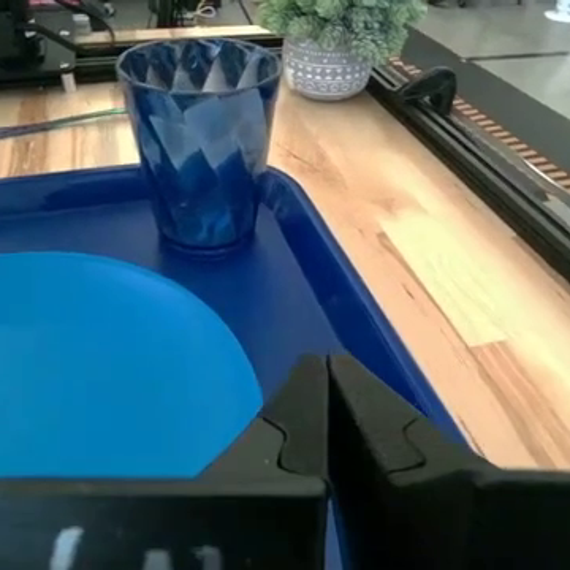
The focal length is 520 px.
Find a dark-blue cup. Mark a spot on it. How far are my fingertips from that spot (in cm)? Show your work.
Where the fingertips would meet: at (316, 379), depth ≈ 10.9 cm
Dark-blue cup: at (200, 141), depth ≈ 27.7 cm
Forward = object depth − fingertip depth = 27.7 − 10.9 = 16.8 cm
Right of the fingertips ≈ -4.6 cm
Down from the fingertips ≈ -9.9 cm
Distance = √(forward² + right² + down²) = √(16.8² + (-4.6)² + (-9.9)²) = 20.0 cm
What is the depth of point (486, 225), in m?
0.372
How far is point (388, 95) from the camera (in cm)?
50.2
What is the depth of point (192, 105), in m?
0.260
